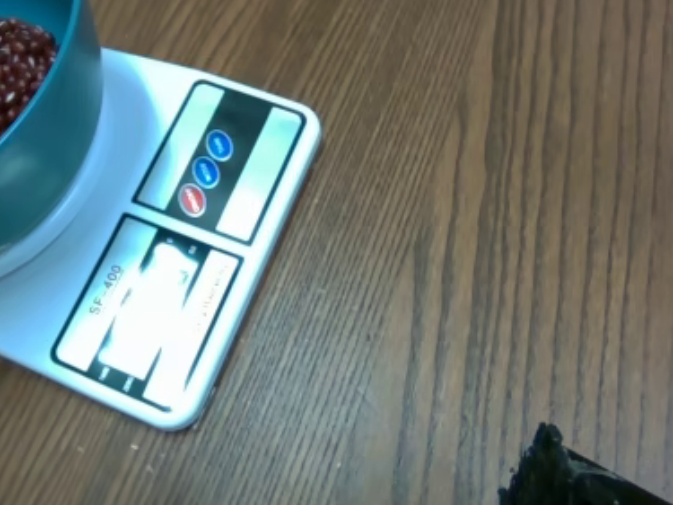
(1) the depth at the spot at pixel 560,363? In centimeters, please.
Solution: About 23.0 centimeters.
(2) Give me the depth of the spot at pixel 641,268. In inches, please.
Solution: About 9.6 inches.
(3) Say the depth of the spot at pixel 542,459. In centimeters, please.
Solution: About 9.9 centimeters.
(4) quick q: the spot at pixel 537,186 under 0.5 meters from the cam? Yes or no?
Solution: Yes.
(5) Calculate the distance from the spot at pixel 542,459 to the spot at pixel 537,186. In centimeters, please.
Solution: About 18.0 centimeters.
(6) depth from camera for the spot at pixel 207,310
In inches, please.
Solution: About 8.9 inches.
